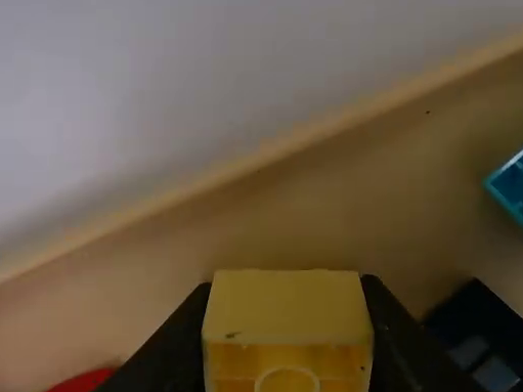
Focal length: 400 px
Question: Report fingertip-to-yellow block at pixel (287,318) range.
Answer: 0.7 inches

